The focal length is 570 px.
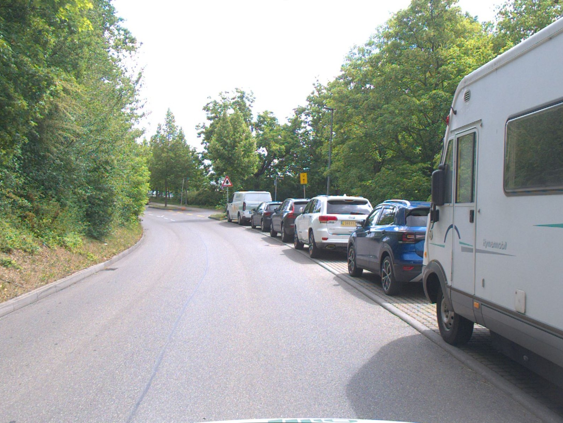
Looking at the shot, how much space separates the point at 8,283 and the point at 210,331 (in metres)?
4.18

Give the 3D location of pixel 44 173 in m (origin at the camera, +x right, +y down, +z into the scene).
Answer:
(-5.90, -0.90, 14.15)

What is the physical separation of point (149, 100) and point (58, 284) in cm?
865

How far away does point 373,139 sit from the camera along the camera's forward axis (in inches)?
1080

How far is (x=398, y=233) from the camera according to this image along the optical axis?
9.47m

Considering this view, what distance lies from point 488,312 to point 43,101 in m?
8.73

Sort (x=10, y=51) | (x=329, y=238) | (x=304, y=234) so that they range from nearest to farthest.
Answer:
(x=10, y=51), (x=329, y=238), (x=304, y=234)

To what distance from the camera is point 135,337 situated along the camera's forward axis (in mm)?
6919

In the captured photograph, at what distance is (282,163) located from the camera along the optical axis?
60.7 metres

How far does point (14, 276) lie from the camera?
990 centimetres

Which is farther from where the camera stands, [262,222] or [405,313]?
[262,222]

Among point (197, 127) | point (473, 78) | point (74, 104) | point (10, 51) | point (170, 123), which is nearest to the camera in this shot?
point (473, 78)

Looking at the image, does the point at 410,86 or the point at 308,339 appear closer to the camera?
the point at 308,339

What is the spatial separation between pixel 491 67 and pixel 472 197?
1.22 metres

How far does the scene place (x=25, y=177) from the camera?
13.6m

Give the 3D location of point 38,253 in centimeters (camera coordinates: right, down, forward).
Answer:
(-503, 83, 1181)

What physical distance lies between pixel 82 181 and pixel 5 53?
921 centimetres

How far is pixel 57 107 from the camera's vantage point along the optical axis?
13175mm

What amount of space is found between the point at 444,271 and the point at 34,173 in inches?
428

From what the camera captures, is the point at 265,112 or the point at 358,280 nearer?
the point at 358,280

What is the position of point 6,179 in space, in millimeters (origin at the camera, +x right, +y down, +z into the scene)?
(-5609, -619, 11589)

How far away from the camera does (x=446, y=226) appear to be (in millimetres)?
6179

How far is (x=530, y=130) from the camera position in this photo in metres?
5.73
